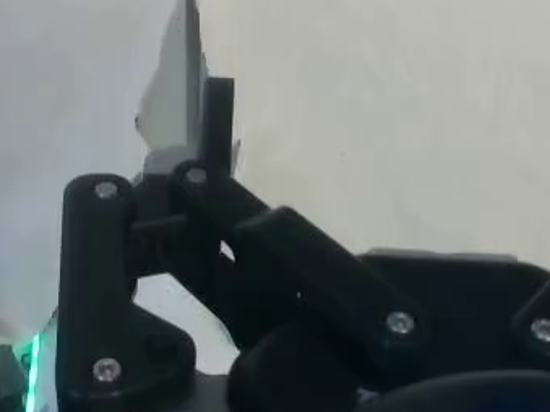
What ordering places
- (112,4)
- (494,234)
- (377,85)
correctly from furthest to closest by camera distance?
(494,234)
(377,85)
(112,4)

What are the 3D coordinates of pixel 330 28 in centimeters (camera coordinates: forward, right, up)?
(60.5, 3.4, 10.8)

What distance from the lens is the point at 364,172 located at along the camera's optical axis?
67.4 centimetres

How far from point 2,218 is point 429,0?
32.1cm

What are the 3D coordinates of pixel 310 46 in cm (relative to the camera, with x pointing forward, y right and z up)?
(61.2, 2.2, 9.8)

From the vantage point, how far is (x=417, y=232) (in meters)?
0.710

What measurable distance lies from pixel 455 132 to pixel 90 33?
24.5 centimetres

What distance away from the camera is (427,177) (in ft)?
2.231

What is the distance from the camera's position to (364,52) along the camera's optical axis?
617mm

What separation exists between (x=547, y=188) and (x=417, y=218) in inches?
3.60

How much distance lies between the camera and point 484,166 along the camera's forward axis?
26.64 inches

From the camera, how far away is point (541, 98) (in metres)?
0.645

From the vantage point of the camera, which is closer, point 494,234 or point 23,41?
point 23,41

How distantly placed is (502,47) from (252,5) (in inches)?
6.24

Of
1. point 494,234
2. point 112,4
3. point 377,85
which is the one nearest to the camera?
point 112,4

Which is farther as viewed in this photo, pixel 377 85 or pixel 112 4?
pixel 377 85

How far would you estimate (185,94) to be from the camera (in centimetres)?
62.9

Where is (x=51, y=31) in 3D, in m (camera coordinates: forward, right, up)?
(0.596, -0.134, 0.104)

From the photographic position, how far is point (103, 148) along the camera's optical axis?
2.134ft

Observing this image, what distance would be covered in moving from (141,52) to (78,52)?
38 millimetres

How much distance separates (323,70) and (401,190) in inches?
4.44

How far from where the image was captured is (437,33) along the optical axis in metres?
0.612
